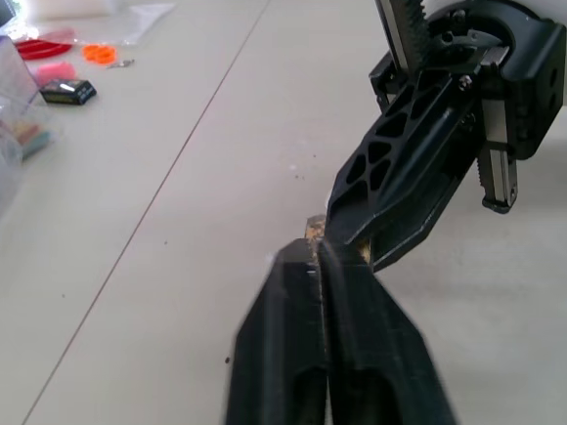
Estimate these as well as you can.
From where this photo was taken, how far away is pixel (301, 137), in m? 0.323 metres
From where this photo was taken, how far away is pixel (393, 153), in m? 0.116 metres
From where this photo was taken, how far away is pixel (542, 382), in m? 0.178 metres
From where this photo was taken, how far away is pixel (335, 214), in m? 0.119 metres
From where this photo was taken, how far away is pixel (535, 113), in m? 0.118 metres
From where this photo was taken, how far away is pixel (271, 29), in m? 0.477 metres
